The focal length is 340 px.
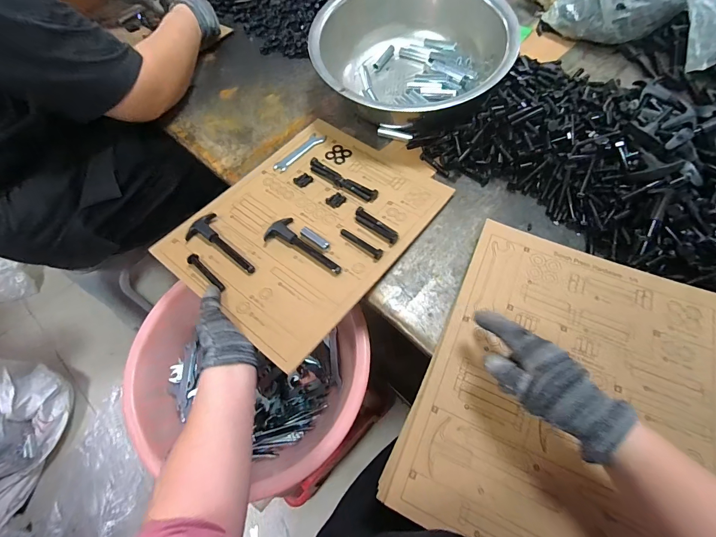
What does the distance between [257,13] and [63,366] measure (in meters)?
1.31

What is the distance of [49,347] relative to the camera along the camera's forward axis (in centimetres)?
121.4

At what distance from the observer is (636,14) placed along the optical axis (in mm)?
666

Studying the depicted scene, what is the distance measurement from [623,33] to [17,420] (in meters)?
1.82

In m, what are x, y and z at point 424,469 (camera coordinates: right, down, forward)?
(0.068, 0.205, 0.347)

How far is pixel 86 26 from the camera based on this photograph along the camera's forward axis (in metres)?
0.54

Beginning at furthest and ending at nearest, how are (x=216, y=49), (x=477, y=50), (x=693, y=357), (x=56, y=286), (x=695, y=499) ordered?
(x=56, y=286)
(x=216, y=49)
(x=477, y=50)
(x=693, y=357)
(x=695, y=499)

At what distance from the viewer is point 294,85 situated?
711 millimetres

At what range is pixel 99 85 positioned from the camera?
0.57 metres

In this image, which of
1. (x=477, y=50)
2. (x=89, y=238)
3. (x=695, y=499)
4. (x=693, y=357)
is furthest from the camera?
(x=89, y=238)

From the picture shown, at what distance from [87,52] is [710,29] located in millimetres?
1051

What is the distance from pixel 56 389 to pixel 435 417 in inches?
49.11

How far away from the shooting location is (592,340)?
1.344ft

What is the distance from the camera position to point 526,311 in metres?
0.43

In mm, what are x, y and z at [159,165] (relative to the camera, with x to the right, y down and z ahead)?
(-423, -219, 725)

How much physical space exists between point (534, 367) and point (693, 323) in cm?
27.1

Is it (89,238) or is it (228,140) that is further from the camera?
(89,238)

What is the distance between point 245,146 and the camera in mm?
633

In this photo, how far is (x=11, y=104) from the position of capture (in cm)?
54.9

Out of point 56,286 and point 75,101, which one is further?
point 56,286

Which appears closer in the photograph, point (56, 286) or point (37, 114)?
point (37, 114)

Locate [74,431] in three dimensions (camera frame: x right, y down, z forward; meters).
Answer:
(-0.914, 0.526, 1.095)

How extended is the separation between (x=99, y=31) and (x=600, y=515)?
91.7cm
